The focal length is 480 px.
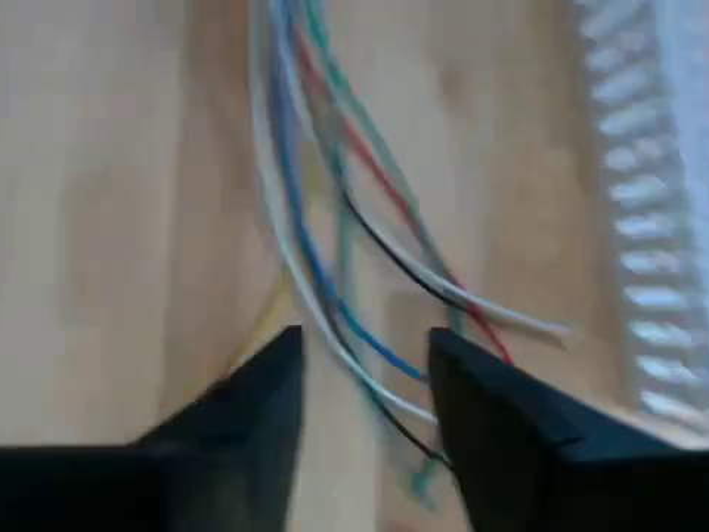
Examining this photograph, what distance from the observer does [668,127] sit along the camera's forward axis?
22.2 centimetres

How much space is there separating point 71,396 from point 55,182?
81mm

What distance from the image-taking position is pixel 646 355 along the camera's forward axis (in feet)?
0.695

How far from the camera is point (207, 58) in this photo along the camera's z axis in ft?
0.616

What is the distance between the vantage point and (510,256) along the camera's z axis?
0.669 feet

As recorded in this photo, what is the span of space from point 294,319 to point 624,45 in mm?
191

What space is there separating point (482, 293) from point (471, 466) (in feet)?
0.405

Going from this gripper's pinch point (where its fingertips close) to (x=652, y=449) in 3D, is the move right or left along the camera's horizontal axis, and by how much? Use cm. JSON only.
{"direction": "right", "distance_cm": 3.1}

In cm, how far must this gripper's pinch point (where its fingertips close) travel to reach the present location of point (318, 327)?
8.1

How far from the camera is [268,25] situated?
7.59 inches

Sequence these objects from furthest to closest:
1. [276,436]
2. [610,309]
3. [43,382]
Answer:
[610,309]
[43,382]
[276,436]

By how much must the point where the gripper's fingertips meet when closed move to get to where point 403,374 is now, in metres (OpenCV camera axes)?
(0.016, 0.024, 0.083)

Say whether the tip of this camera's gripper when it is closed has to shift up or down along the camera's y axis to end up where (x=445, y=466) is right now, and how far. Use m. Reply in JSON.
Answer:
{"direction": "down", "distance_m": 0.061}

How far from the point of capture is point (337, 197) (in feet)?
0.633

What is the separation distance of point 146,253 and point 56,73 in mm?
78

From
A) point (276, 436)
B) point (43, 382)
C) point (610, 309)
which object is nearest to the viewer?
point (276, 436)

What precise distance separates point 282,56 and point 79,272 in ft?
0.383

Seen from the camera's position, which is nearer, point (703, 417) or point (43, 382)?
point (43, 382)

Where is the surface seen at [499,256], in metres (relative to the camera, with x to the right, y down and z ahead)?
(0.060, -0.004, 0.203)

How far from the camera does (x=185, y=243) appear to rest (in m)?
0.182

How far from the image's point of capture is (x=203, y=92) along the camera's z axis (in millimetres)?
187

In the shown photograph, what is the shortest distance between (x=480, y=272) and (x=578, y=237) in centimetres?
4.7

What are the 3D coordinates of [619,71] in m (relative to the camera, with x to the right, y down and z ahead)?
(0.118, -0.087, 0.220)

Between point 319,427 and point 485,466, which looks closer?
point 485,466

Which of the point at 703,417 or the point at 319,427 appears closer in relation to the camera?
the point at 319,427

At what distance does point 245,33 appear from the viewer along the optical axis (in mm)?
191

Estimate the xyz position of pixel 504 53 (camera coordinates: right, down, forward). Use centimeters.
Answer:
(6.4, -9.1, 21.0)
